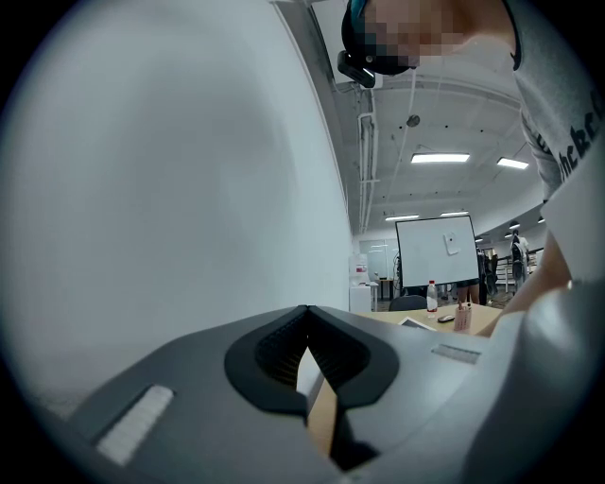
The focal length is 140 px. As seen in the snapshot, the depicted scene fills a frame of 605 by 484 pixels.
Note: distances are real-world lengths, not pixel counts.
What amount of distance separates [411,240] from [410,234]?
7.5cm

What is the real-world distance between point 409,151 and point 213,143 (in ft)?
12.432

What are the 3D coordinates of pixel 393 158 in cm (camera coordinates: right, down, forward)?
(207.3, -190.1, 270.7)

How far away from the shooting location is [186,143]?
0.095m

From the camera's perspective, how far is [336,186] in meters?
1.214

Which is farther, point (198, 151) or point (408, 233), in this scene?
point (408, 233)

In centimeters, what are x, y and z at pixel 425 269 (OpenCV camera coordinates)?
(151.0, 36.5, 143.2)

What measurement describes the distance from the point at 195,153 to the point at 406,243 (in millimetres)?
2061

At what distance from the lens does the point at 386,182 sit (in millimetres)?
3627

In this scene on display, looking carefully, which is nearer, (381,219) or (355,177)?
(355,177)

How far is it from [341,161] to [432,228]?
7.048 ft

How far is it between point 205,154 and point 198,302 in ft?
0.474

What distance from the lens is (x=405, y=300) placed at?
1.097 metres

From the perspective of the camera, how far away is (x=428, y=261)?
1.437 metres

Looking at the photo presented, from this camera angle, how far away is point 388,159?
9.054 feet

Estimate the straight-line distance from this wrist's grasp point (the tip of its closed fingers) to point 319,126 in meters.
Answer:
0.974

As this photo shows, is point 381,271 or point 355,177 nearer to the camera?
point 355,177

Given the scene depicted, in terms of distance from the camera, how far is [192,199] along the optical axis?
0.107 metres

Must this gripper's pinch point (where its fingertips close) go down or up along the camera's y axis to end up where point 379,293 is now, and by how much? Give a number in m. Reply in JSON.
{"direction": "down", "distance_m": 1.722}

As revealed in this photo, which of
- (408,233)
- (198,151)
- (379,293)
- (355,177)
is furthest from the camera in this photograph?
(379,293)

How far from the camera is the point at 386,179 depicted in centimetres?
346.3

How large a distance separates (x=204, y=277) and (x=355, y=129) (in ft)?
10.056

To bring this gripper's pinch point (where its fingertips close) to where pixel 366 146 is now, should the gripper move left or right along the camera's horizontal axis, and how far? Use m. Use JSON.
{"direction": "right", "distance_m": 0.848}

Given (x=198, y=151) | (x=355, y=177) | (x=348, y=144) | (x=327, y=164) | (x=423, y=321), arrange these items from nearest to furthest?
(x=198, y=151), (x=423, y=321), (x=327, y=164), (x=348, y=144), (x=355, y=177)

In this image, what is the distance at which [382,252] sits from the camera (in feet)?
14.493

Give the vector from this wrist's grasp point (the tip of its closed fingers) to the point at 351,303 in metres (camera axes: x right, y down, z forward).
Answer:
(0.631, 0.805, 1.670)

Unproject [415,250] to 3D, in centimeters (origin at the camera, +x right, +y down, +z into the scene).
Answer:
(140.9, 13.3, 153.2)
